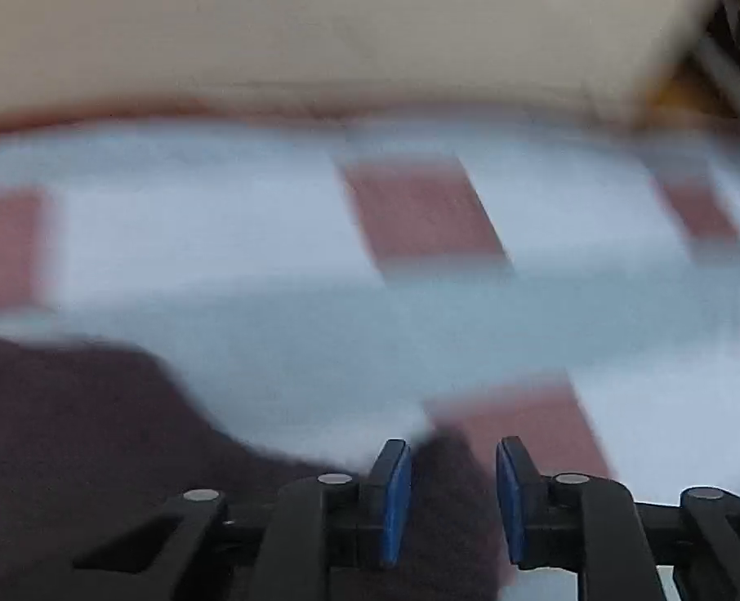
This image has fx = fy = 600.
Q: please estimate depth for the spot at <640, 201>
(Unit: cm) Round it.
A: 33 centimeters
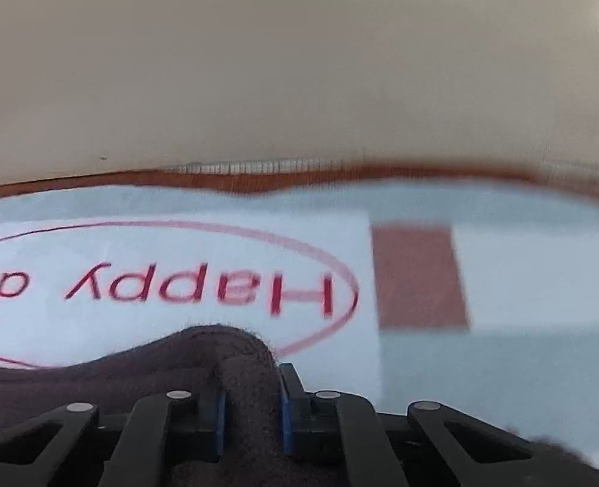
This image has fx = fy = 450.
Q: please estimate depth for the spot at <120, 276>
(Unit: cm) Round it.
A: 21 centimeters
